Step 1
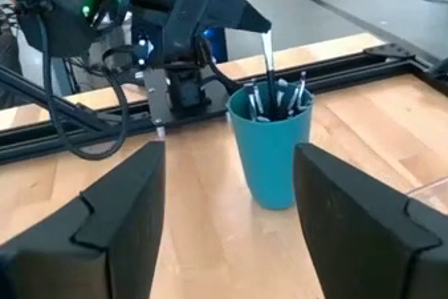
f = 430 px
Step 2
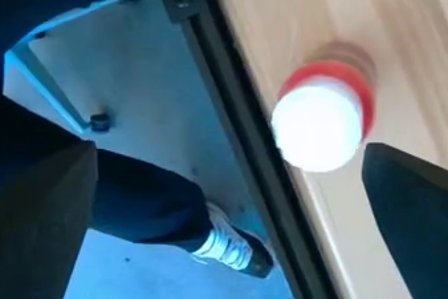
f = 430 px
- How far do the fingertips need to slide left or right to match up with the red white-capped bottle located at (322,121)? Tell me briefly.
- Close to 0.028 meters to the right.
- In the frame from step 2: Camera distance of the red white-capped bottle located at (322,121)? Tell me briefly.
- Its depth is about 0.128 meters.
